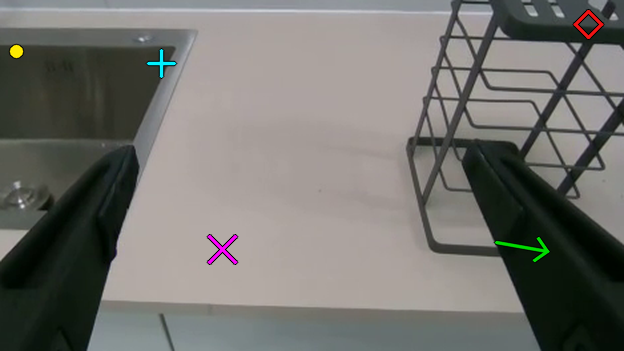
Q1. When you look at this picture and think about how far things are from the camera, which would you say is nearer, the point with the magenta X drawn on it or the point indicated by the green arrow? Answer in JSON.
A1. {"answer": "point indicated by the green arrow"}

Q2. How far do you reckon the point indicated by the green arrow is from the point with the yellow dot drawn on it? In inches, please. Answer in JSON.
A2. {"answer_in": 28}

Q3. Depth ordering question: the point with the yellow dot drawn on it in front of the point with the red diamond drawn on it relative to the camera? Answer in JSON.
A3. {"answer": false}

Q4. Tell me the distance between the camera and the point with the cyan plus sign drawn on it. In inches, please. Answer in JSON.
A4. {"answer_in": 24}

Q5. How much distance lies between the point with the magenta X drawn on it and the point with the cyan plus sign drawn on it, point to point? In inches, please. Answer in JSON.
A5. {"answer_in": 15}

